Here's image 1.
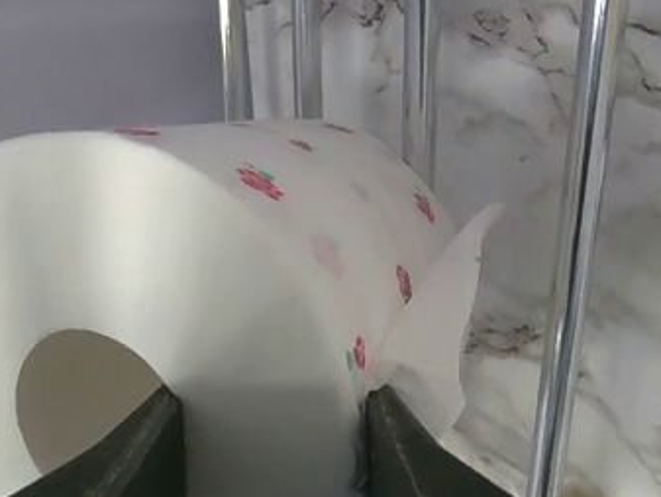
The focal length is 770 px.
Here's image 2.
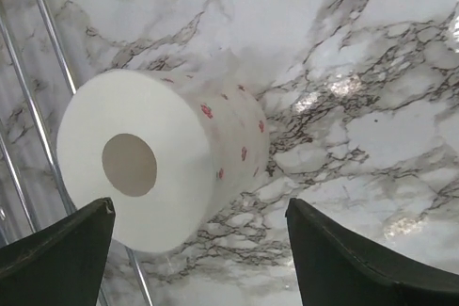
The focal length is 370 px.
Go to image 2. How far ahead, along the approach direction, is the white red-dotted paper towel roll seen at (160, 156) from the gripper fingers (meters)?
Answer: About 0.048 m.
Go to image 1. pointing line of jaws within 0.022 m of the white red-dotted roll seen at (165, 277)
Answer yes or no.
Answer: No.
